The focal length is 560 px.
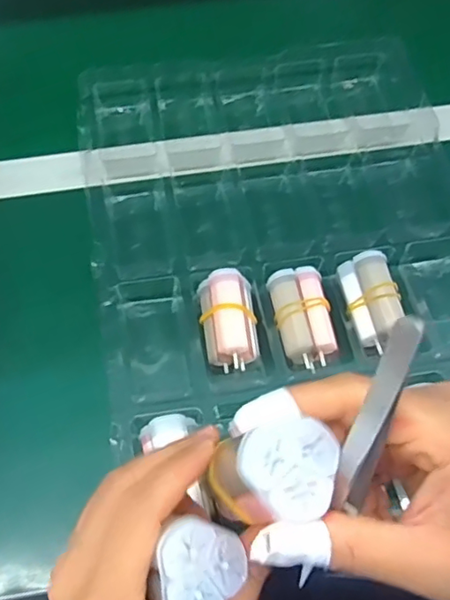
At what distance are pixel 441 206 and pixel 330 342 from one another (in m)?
0.161

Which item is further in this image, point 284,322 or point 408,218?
point 408,218

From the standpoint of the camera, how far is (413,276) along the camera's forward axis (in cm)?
43.1

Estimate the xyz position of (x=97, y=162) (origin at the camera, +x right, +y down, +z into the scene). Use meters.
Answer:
(-0.102, -0.107, 0.446)

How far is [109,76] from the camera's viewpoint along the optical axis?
1.582ft

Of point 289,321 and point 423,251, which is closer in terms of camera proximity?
point 289,321

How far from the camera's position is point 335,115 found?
504 mm

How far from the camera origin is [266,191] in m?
0.466

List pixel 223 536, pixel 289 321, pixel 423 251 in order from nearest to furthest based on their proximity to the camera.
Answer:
pixel 223 536, pixel 289 321, pixel 423 251

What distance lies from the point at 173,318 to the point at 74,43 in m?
0.918

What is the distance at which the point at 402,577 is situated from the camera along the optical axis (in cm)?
19.4

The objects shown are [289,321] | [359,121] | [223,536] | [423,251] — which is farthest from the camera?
[359,121]

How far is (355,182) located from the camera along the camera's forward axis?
47.1 centimetres

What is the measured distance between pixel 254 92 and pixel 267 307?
8.87 inches

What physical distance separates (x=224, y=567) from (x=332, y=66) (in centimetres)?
43.8

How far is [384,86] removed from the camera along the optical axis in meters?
0.514

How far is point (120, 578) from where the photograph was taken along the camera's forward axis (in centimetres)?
19.0

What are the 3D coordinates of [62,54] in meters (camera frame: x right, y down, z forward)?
(-0.323, -0.479, 1.116)

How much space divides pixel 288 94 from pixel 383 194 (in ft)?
0.427

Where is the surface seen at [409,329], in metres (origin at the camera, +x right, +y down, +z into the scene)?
(0.055, 0.010, 0.173)

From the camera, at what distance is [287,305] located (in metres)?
0.381

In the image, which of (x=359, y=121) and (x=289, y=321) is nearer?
(x=289, y=321)

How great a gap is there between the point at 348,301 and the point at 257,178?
0.131 m
